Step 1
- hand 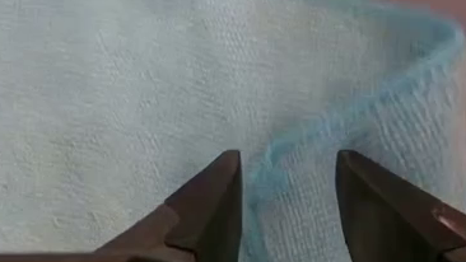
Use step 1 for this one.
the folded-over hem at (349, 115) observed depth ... 117 millimeters.
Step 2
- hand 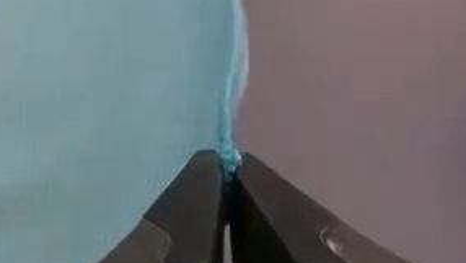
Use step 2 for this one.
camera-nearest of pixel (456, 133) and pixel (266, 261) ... Pixel (266, 261).
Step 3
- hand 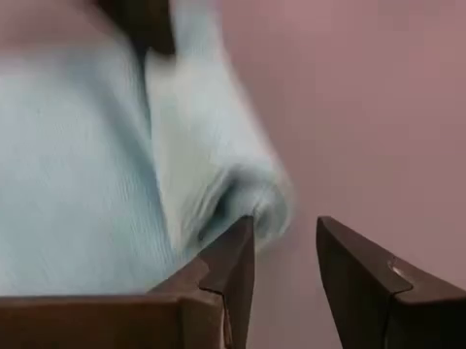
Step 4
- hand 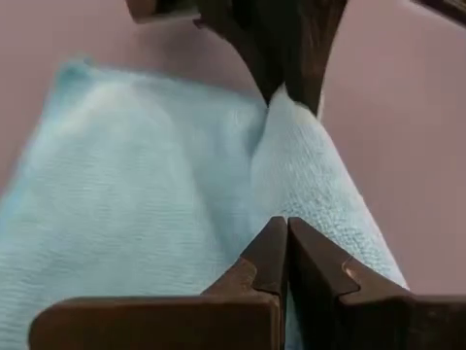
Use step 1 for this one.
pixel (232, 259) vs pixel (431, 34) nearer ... Pixel (232, 259).
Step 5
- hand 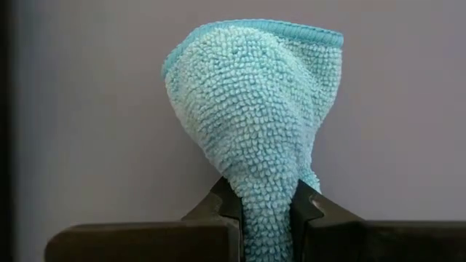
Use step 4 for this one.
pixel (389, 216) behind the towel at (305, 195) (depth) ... 80 millimeters.
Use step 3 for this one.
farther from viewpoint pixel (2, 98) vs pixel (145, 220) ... Pixel (2, 98).
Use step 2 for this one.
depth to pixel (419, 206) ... 256 millimeters.
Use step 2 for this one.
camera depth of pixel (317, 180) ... 223 millimeters.
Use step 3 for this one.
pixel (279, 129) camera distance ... 195 millimeters.
